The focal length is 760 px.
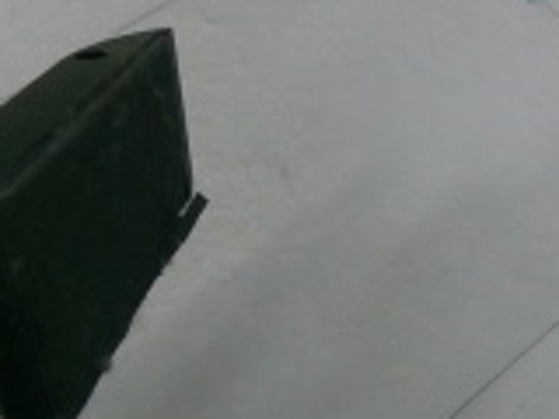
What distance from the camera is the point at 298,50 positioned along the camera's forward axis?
14.3 cm

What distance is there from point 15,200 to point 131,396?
6.1cm

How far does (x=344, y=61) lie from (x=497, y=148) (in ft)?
0.109

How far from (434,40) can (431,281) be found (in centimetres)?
4.7

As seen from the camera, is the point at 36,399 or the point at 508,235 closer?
the point at 36,399

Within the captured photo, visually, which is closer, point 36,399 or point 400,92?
point 36,399

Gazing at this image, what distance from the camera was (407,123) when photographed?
0.135 meters

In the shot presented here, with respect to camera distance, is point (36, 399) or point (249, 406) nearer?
point (36, 399)

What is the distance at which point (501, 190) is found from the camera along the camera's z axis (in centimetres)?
12.8

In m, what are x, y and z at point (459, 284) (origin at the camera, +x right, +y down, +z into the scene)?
(0.030, 0.012, 0.123)

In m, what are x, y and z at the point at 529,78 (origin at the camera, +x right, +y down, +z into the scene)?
(0.046, -0.024, 0.134)

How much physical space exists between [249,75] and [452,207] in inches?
1.76

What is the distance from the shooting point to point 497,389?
11.6 centimetres

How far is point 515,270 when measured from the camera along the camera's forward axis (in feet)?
0.401

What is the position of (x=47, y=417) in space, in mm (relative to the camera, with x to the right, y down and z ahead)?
(-21, 19, 78)

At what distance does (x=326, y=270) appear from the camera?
0.127 metres

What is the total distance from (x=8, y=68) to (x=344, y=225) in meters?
0.068

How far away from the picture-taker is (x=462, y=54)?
0.138m

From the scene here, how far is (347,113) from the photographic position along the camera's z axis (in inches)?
5.39

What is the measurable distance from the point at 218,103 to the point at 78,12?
0.111ft

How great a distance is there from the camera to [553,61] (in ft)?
0.444
